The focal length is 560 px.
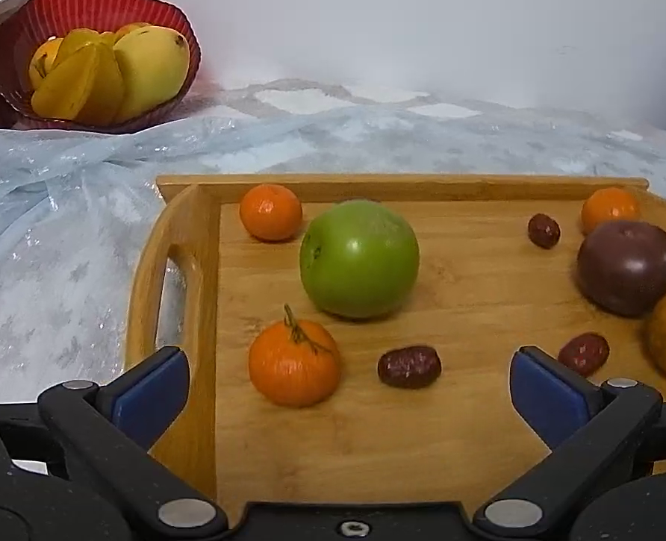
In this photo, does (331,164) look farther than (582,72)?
No

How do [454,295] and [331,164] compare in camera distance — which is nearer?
[454,295]

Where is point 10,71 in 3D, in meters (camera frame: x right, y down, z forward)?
(-0.313, -0.183, 0.447)

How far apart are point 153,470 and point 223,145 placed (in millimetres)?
406

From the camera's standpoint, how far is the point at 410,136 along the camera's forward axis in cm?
51.5

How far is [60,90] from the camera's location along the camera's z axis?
42.3cm

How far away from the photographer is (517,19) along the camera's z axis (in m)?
0.646

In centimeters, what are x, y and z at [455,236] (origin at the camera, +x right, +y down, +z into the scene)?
(7.9, -2.1, 35.7)

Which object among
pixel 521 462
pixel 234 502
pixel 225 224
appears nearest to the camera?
pixel 234 502

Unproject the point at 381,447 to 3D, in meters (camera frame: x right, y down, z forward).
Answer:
(0.020, 0.077, 0.232)

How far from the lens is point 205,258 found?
30.8 centimetres

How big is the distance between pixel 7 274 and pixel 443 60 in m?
0.576

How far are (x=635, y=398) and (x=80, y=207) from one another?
36.7 cm

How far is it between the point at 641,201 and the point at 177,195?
13.58 inches

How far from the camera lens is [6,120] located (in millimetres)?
462

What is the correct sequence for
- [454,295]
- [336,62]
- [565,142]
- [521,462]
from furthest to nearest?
[336,62] → [565,142] → [454,295] → [521,462]

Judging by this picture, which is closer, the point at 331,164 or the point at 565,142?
the point at 331,164

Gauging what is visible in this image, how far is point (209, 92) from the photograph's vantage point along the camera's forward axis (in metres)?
0.606

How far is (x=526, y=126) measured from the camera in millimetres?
566

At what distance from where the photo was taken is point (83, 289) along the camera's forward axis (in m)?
0.302

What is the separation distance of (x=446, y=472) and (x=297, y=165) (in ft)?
0.939

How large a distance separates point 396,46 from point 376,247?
489 millimetres

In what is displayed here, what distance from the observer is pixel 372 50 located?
2.175 feet
